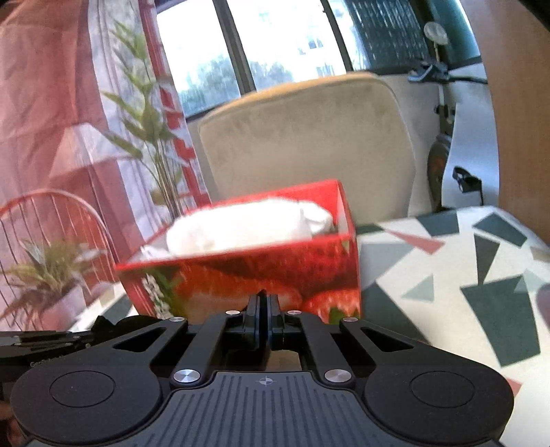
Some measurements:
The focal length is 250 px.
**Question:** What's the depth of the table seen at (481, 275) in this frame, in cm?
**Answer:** 26.2 cm

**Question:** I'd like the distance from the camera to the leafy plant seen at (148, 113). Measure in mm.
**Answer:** 733 mm

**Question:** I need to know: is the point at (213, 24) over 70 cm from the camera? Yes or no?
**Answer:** Yes

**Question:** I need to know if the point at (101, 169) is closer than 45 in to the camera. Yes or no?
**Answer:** Yes

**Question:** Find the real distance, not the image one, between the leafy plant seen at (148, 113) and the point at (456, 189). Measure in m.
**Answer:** 1.236 m

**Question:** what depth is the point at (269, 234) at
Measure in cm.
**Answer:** 30.8 cm

